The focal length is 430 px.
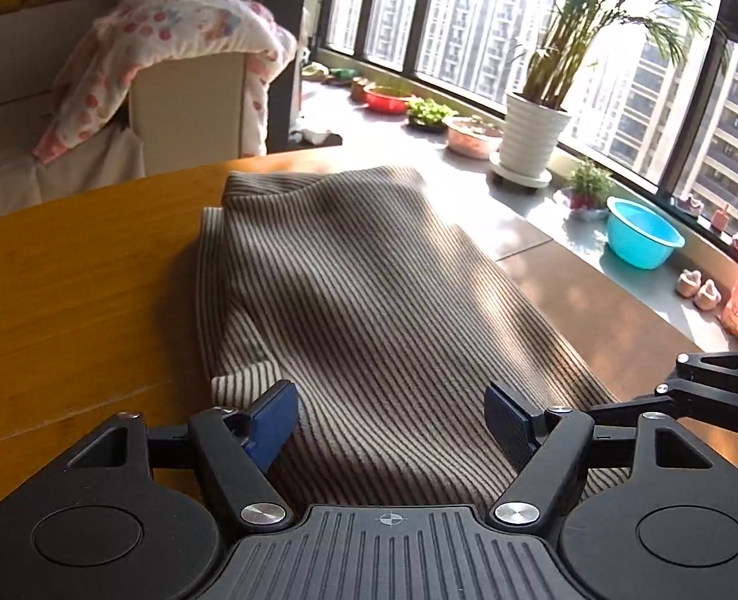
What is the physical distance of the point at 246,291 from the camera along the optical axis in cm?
22.2

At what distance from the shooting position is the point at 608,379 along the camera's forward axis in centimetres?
26.1

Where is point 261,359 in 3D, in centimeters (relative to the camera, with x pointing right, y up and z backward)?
(-4.9, -2.7, -19.1)

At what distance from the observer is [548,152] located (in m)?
1.82

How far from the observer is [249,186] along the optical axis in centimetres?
28.0

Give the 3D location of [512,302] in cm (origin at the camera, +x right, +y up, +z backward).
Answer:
(8.8, -0.2, -25.6)

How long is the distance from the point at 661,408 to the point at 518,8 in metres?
2.60

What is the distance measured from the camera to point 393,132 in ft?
7.61

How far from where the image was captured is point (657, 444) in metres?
0.07

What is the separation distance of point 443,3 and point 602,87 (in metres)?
1.31

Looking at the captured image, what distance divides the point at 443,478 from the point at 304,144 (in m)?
1.83

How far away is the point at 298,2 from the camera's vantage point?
1.14 metres

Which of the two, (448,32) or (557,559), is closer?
(557,559)

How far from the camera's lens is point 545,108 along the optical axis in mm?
1625

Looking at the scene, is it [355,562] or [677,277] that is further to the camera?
[677,277]

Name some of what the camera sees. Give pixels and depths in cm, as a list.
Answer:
- wooden table (42, 308): 23.0 cm
- potted palm (538, 135): 174.0 cm
